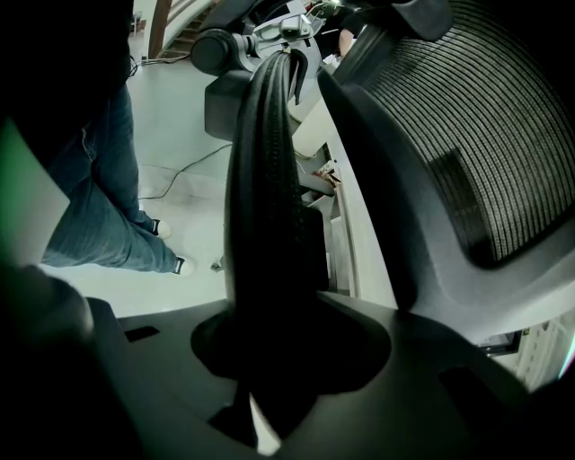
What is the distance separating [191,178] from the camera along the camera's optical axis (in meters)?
0.811

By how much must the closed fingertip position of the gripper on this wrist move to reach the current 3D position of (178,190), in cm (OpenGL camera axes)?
(-86.8, 34.3, -76.9)

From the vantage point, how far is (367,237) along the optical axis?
2.169ft

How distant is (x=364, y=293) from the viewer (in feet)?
1.763

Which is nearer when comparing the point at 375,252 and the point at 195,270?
the point at 375,252

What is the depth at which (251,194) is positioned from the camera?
75mm

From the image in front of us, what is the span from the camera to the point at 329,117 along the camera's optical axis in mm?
907

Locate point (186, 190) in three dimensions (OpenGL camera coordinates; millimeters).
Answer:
(-809, 289, -898)

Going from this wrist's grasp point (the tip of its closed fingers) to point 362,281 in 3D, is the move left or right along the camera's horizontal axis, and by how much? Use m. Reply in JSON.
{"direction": "right", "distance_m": 0.341}

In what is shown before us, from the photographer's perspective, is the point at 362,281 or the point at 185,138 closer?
the point at 362,281

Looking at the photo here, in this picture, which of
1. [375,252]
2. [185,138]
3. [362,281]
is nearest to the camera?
[362,281]

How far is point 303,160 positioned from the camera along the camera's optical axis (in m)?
1.338

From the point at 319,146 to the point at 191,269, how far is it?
4.983 feet

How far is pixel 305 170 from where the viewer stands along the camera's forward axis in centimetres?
131.1

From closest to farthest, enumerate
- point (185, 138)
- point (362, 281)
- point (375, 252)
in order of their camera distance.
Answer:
1. point (362, 281)
2. point (375, 252)
3. point (185, 138)

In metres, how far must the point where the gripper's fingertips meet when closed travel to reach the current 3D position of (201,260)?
1.000

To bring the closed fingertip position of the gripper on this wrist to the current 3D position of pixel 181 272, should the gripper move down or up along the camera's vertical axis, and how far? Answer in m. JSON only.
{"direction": "down", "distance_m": 0.249}

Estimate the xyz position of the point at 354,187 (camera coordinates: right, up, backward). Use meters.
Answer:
(0.380, 0.232, -0.734)

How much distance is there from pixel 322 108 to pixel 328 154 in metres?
0.646

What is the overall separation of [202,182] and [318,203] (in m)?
0.865

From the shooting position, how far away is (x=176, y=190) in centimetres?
86.9

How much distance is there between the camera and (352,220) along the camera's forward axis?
0.641 metres

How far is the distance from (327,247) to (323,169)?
0.787 meters

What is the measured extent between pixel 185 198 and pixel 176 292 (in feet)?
2.293

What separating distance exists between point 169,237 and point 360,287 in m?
1.214

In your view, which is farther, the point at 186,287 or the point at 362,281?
the point at 186,287

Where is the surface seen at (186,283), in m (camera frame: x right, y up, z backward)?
(-0.707, -0.389, -0.761)
